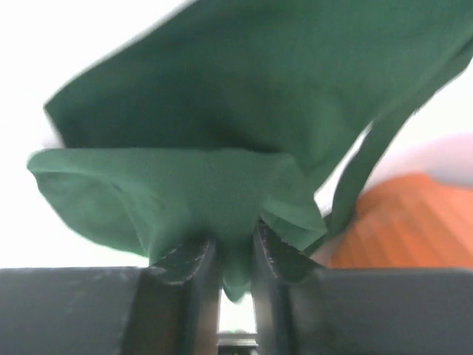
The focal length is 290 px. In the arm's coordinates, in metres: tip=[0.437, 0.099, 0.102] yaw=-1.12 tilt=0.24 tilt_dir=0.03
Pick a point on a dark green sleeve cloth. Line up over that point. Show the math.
Dark green sleeve cloth: pixel (222, 200)
Where the gripper would land: (235, 213)
Error right in the picture ≈ -0.006 m
Error up in the picture ≈ 0.014 m
Picture right, in the arm's axes = (cos(yaw), sin(yaw)) = (cos(-1.12), sin(-1.12)) = (0.436, -0.900)
Picture up, in the arm's axes = (-sin(yaw), cos(yaw)) = (0.900, 0.436)
Move = error right · picture right + error up · picture up = -0.006 · (0.436, -0.900) + 0.014 · (0.900, 0.436) = (0.010, 0.012) m
Target = tip + move = (0.437, 0.099) + (0.010, 0.012) = (0.447, 0.111) m
Distance to move = √(0.010² + 0.012²) = 0.016 m
Lined up before moving (within 0.02 m)? 0.016 < 0.02, so yes
